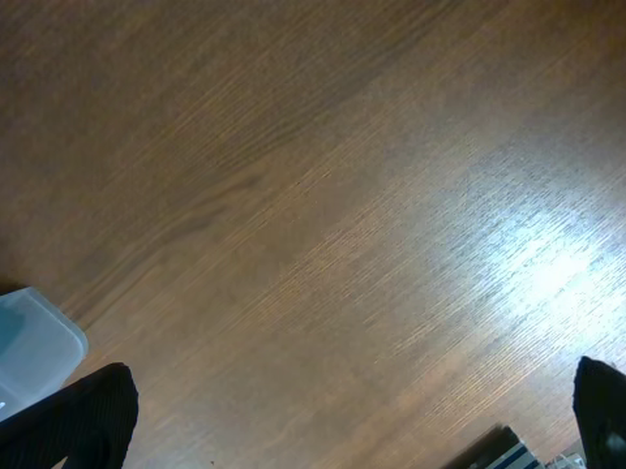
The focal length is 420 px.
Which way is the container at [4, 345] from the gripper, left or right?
left
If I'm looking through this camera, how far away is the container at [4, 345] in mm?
~313 millimetres
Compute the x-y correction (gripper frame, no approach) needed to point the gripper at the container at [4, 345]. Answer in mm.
left by 251 millimetres and down by 136 millimetres
